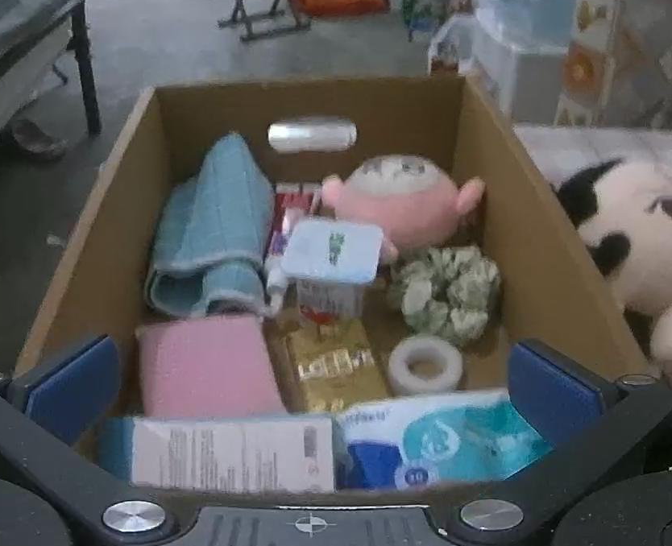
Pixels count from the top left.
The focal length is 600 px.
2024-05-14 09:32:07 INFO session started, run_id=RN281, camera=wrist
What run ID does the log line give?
RN281
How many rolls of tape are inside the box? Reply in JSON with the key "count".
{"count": 1}
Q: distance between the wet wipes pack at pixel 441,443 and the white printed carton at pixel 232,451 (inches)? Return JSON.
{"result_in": 4.1}
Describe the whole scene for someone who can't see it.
An open cardboard box holds a mix of household items, including a folded blue cloth, a pink plush toy, a scrunchie, a roll of tape and several packages. Two gripper fingers with blue pads reach in from the bottom corners. Behind the box is a grey floor with some furniture legs, and another plush toy sits to the right.
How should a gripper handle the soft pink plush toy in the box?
Close gently around its round body and lift it straight up so it clears the other items.
